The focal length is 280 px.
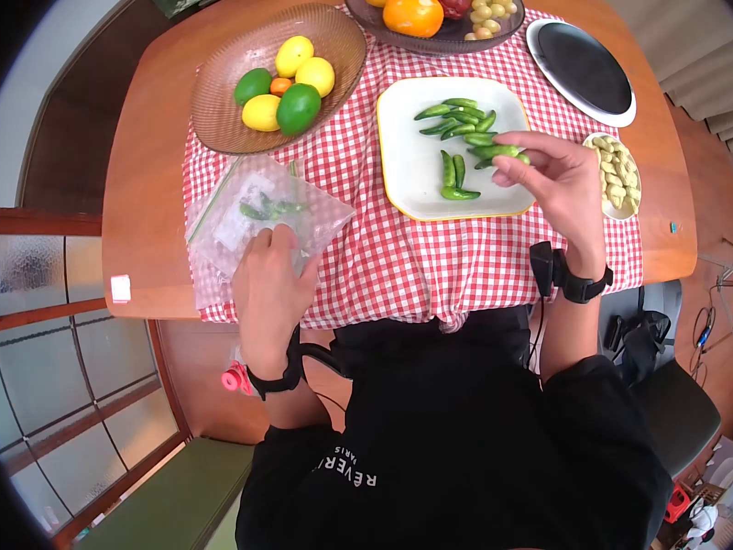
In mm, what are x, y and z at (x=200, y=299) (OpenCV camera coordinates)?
(-263, 39, 386)

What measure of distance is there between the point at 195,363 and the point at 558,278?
191.3cm

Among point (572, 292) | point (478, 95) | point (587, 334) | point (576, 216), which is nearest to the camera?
point (576, 216)

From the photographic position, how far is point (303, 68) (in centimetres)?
31.2

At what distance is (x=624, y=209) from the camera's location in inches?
11.81

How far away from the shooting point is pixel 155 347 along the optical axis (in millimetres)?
1342

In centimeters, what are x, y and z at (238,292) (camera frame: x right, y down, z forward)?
(-13.3, 1.8, 27.0)

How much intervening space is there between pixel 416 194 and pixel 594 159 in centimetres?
21.6

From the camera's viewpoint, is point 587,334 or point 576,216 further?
point 587,334

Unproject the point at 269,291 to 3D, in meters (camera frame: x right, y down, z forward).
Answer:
(-0.093, 0.016, 0.259)

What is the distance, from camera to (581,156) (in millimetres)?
166

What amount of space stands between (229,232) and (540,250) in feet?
1.338

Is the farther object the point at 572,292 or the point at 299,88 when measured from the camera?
the point at 299,88

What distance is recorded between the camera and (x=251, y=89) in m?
0.323

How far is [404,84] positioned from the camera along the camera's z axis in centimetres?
31.5

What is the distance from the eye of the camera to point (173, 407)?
4.436ft

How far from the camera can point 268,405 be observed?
322mm

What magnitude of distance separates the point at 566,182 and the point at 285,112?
0.320 meters

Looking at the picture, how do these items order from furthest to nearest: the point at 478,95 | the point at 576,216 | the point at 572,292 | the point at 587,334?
the point at 478,95 > the point at 587,334 > the point at 572,292 > the point at 576,216

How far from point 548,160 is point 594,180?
0.055m

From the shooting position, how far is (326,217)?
364 mm

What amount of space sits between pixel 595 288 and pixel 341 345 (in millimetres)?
482
